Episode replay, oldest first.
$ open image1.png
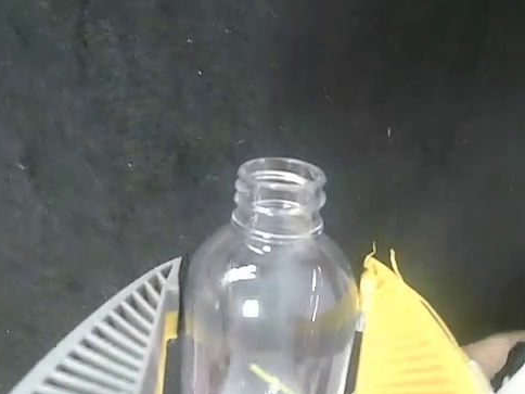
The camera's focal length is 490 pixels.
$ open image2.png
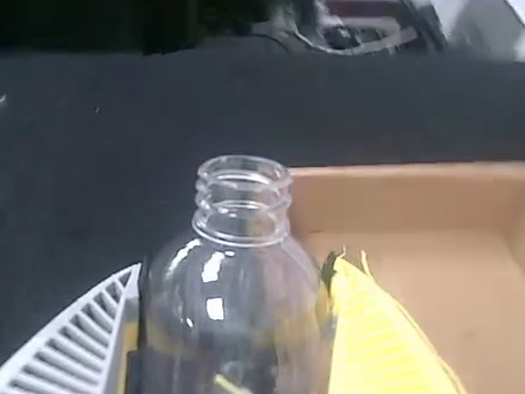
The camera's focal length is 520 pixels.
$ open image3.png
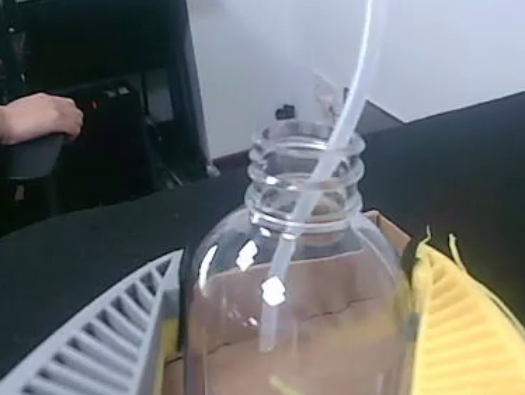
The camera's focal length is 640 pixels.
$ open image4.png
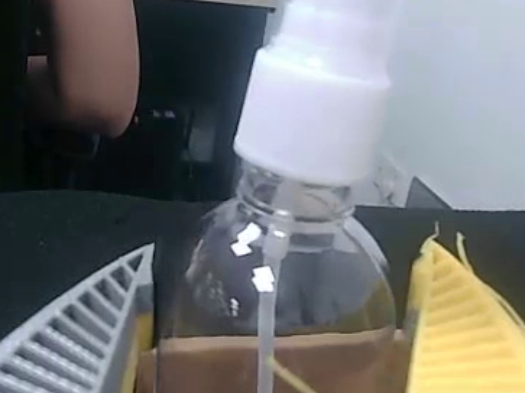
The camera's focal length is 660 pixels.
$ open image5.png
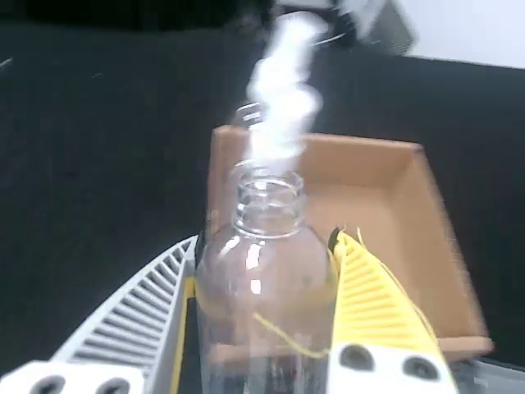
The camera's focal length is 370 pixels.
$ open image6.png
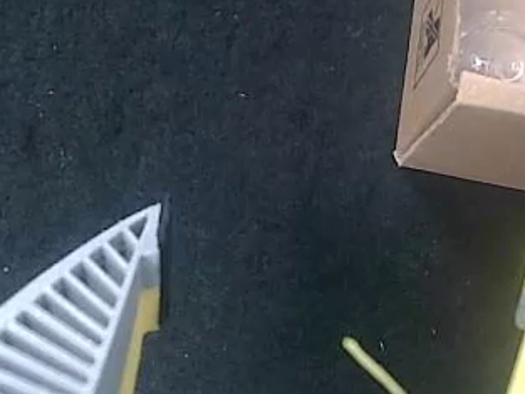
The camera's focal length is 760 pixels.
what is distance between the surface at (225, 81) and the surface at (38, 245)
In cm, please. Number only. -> 6.4
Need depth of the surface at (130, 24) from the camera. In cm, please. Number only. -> 20.7
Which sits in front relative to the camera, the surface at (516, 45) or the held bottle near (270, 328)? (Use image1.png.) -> held bottle near (270, 328)
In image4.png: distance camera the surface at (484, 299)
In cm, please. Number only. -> 10.8
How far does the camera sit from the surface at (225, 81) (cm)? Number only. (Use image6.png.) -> 20.6
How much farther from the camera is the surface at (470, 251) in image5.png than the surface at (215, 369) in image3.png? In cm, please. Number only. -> 19.7
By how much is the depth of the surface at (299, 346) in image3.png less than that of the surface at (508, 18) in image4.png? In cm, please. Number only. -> 91.0
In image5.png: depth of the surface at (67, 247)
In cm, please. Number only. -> 25.2
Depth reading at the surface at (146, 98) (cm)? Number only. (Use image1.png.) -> 18.9
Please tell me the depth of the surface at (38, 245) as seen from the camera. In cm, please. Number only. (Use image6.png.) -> 19.0
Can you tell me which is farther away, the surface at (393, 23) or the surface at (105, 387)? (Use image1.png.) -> surface at (393, 23)
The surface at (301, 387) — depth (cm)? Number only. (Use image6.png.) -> 18.8
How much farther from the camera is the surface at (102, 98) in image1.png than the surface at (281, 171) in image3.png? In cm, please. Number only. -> 8.0
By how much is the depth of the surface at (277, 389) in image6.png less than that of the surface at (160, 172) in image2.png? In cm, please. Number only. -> 16.9
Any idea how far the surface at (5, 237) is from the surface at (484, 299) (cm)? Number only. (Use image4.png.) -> 24.5
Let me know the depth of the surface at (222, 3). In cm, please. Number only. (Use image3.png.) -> 161.6
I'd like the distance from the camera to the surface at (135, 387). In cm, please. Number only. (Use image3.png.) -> 9.3
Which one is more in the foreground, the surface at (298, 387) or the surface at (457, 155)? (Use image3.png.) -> surface at (298, 387)
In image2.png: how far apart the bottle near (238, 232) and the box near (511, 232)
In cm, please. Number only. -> 27.3
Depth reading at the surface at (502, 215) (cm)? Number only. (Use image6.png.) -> 20.3
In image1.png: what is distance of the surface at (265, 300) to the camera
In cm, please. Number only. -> 11.1
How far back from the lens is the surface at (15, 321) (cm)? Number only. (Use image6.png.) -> 9.8
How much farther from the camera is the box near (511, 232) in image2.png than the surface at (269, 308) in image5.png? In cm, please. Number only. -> 22.9
